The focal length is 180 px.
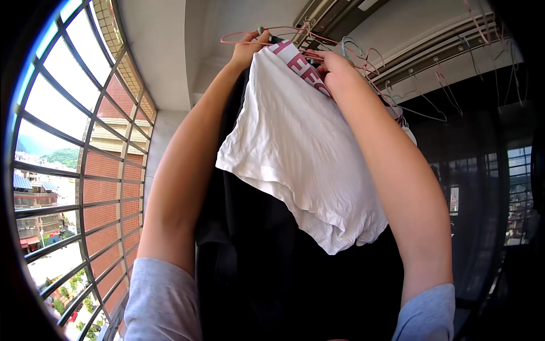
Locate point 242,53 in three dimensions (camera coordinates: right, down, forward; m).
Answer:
(-0.065, -0.207, 0.257)

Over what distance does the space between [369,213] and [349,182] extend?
0.068 meters

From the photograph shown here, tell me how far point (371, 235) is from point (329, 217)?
0.105 metres

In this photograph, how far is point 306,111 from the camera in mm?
239

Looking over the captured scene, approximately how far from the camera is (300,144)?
219 millimetres

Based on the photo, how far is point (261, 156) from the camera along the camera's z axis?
176 millimetres

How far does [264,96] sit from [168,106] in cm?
125.6

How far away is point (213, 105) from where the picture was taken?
0.212 metres

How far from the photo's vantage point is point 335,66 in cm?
22.2

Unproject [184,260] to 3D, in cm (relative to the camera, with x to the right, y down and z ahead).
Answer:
(-9.6, 9.1, 14.1)

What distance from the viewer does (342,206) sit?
214 millimetres

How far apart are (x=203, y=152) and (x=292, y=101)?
0.460ft

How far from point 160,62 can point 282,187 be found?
0.900 metres

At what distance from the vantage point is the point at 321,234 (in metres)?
0.205

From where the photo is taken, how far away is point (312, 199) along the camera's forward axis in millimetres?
203

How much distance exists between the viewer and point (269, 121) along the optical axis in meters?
0.193

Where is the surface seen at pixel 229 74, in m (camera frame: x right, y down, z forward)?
(-0.076, -0.148, 0.235)
